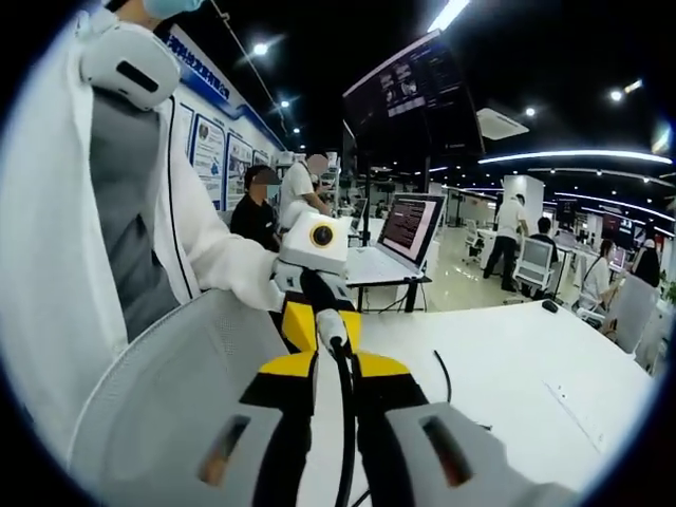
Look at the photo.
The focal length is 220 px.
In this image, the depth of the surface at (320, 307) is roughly 0.2 metres.
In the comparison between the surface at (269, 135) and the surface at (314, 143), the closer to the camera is the surface at (269, 135).
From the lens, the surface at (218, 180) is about 2.1 metres away.
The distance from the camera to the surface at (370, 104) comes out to 0.7 metres.
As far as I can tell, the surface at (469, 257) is 4.2 metres from the camera.
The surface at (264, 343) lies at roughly 0.3 metres from the camera.
